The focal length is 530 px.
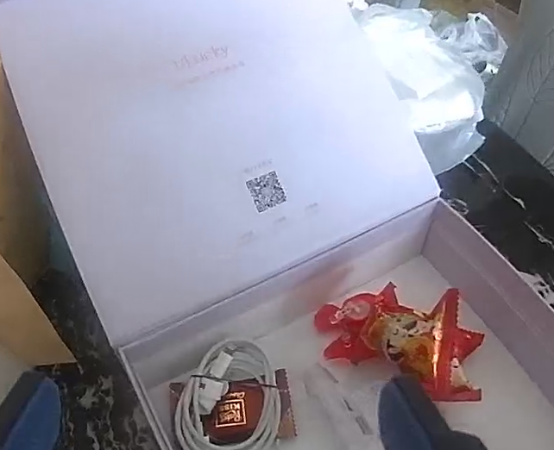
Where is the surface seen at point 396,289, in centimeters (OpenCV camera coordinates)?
(8.3, 4.4, 35.8)

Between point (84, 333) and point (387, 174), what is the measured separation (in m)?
0.227

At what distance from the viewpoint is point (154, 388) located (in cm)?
30.8

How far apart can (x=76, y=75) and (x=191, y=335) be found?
0.165 metres

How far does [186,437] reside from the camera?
271 mm

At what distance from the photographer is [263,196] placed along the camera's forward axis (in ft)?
0.991

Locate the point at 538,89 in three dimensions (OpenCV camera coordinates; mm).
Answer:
(298, -152, 536)

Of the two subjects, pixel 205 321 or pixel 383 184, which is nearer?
pixel 205 321

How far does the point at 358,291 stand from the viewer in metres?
0.357

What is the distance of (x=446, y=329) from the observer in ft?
0.877

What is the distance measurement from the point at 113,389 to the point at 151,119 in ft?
0.553

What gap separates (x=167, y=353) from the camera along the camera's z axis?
0.956 feet

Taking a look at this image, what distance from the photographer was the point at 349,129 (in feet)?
1.066

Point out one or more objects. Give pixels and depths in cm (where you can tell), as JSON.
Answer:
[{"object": "pale lilac gift box", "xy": [533, 333], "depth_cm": 29.6}, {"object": "coiled white cable", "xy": [229, 412]}]

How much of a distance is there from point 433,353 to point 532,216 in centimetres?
20.9

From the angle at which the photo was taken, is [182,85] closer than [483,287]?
Yes

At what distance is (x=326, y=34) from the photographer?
33.4 cm

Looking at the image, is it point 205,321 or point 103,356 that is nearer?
point 205,321
